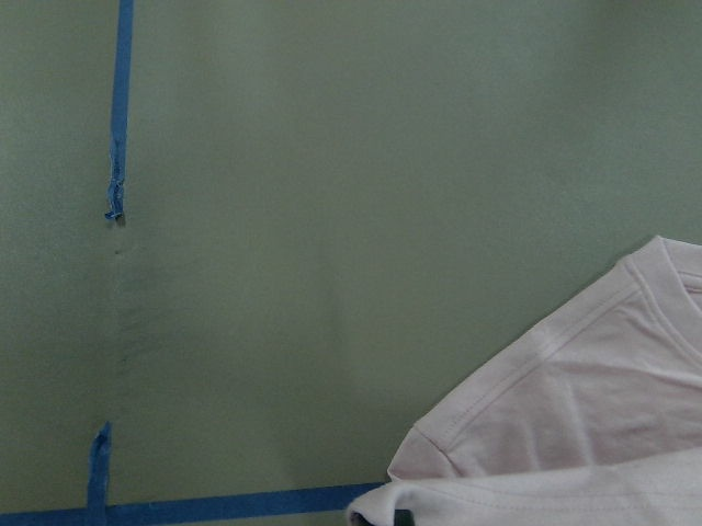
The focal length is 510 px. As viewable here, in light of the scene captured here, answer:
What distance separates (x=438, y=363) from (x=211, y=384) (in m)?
0.110

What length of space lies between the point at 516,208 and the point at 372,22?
5.66 inches

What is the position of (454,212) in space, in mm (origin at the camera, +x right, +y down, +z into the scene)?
(54, -28, 265)

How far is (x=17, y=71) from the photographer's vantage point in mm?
312

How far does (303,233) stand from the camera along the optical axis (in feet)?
0.879

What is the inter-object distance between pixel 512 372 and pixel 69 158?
266 millimetres

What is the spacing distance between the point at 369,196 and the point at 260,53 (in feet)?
0.377

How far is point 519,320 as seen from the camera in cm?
24.7

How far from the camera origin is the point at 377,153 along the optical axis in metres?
0.279

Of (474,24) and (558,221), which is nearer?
(558,221)

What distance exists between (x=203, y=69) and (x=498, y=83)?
6.77 inches

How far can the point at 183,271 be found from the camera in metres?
0.266

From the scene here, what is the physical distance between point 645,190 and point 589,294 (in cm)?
6.6

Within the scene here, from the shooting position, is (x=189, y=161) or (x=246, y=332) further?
(x=189, y=161)

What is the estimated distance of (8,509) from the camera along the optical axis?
236 millimetres

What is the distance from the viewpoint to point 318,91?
0.964 feet

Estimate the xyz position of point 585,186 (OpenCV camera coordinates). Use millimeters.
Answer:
(121, -41, 265)

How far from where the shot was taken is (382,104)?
0.947 ft

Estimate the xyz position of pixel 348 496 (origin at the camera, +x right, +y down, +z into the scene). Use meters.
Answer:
(-0.002, 0.104, 0.229)

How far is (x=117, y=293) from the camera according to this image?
265mm

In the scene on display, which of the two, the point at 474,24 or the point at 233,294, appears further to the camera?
the point at 474,24
